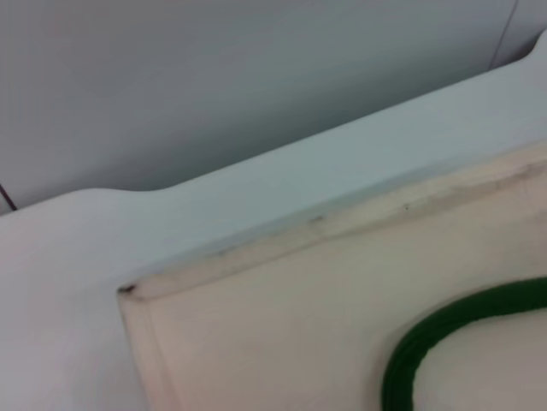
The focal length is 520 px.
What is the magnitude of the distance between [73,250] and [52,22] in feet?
0.46

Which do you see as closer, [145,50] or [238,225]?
[145,50]

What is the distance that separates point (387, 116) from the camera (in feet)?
1.26

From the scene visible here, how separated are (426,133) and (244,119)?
131 mm

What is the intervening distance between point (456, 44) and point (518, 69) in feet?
0.17

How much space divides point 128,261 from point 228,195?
0.257 ft

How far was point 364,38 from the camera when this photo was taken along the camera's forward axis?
36.6 cm

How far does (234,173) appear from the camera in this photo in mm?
364

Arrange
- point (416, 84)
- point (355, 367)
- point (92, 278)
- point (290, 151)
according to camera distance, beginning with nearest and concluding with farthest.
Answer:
point (355, 367)
point (92, 278)
point (290, 151)
point (416, 84)

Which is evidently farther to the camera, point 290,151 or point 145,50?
point 290,151

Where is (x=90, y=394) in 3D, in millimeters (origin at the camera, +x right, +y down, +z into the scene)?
(-95, 99, 280)

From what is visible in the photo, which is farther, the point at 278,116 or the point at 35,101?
the point at 278,116

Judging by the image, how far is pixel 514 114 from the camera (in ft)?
1.27

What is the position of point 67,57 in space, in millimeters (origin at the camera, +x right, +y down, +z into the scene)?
(-107, -80, 280)

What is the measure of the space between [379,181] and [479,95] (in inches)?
4.51

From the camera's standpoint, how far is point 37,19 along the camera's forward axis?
10.12 inches

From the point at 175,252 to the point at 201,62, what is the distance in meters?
0.12

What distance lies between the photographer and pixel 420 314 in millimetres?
299

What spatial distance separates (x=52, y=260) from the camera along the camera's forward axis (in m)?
0.33

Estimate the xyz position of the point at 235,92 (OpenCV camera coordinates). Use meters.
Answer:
(-0.022, -0.077, 0.352)

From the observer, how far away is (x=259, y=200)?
351mm

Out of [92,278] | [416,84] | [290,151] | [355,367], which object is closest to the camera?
[355,367]

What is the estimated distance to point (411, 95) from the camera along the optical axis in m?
0.44
